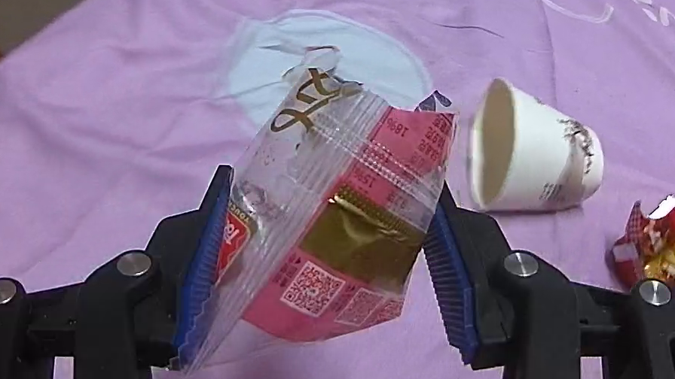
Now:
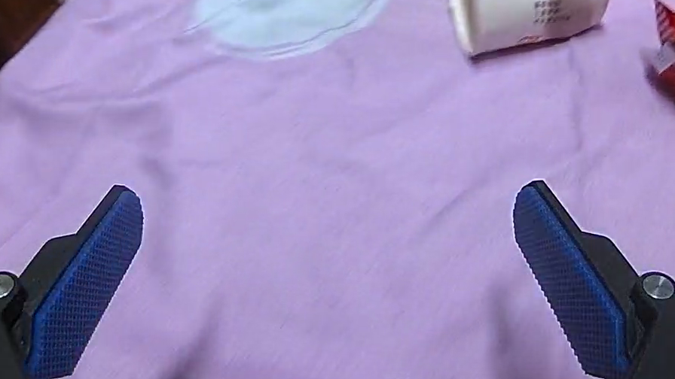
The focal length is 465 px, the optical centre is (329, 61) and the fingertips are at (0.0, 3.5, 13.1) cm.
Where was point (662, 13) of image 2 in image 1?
[638, 219]
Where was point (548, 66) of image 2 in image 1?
[537, 235]
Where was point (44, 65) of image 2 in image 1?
[55, 76]
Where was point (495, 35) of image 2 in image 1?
[506, 202]
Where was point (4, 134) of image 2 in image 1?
[3, 143]
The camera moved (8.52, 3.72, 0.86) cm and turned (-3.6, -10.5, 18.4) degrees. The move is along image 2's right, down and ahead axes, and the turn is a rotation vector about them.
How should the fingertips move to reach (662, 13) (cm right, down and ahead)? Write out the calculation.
In image 1: (638, 219)
Lens distortion: too large to triangulate
Depth ≈ 18.8 cm
Right of the camera ≈ 16.6 cm
Down from the camera ≈ -2.4 cm
Offset = (right, down, depth) - fingertips = (16.6, -2.4, 18.8) - (0.0, 3.5, 13.1) = (16.6, -5.9, 5.7) cm
Would the fingertips close on that exact spot? no
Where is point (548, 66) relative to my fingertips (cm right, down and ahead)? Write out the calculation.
In image 1: (537, 235)
Lens distortion: too large to triangulate
Depth ≈ 22.1 cm
Right of the camera ≈ 11.3 cm
Down from the camera ≈ 0.3 cm
Offset = (right, down, depth) - fingertips = (11.3, 0.3, 22.1) - (0.0, 3.5, 13.1) = (11.3, -3.2, 9.0) cm
Would the fingertips close on that exact spot? no
